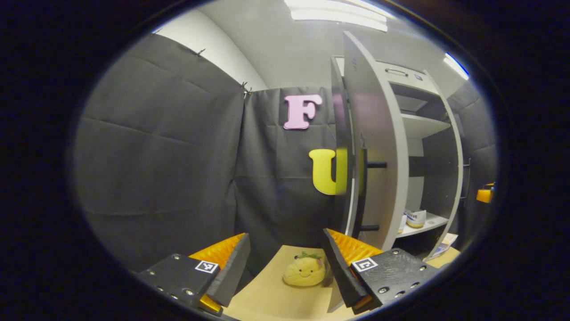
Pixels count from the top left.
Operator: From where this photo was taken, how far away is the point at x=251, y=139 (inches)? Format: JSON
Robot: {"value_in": 43.1}
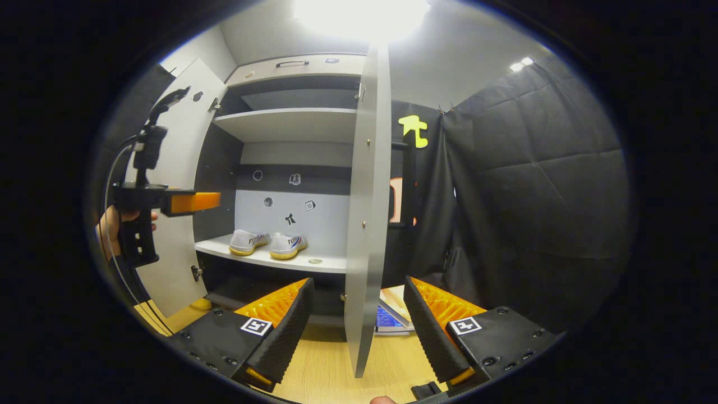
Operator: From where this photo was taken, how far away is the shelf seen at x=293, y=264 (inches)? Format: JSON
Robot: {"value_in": 15.2}
